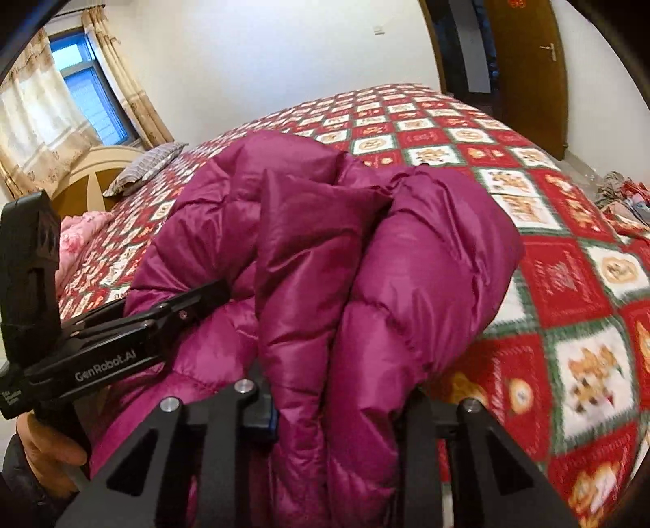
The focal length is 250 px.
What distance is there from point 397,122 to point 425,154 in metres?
0.212

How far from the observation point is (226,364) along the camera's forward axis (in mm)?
121

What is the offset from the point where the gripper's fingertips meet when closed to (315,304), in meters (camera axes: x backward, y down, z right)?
(0.042, -0.026, -0.002)

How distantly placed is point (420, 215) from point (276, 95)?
2.268m

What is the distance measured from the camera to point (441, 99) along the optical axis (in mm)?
559

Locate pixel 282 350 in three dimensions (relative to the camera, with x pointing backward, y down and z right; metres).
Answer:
(-0.081, 0.025, -0.012)

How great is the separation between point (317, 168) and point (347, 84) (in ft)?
7.054

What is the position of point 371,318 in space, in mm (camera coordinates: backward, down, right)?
(-76, 13, 17)

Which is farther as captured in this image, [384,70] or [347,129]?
[384,70]

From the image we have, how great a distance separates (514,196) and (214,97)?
242.0 cm

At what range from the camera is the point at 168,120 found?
5.613 ft

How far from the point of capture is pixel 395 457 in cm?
5.6

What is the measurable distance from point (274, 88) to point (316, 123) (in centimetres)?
158.1

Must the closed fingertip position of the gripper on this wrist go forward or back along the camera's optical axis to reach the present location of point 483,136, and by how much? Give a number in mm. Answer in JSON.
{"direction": "forward", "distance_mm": 204}

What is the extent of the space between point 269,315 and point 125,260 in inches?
21.89

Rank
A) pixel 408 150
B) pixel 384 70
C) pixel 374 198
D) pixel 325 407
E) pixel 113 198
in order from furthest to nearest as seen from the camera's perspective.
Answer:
pixel 384 70
pixel 113 198
pixel 408 150
pixel 374 198
pixel 325 407

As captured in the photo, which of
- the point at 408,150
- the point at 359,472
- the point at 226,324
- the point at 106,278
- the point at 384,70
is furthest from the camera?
the point at 384,70

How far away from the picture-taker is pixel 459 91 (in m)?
2.326

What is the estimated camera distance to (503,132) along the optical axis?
1.084ft

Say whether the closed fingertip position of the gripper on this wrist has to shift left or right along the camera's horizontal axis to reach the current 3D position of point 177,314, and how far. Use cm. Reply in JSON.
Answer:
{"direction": "left", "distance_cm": 8.2}

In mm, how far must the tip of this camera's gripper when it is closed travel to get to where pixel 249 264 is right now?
64

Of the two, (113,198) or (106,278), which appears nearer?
(106,278)

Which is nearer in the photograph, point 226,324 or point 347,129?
point 226,324

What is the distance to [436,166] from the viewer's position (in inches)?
11.67

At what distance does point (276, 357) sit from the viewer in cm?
8.0

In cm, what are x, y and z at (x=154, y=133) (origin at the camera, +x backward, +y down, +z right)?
(-146.9, -117.4, -135.3)

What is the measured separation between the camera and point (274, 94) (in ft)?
5.600
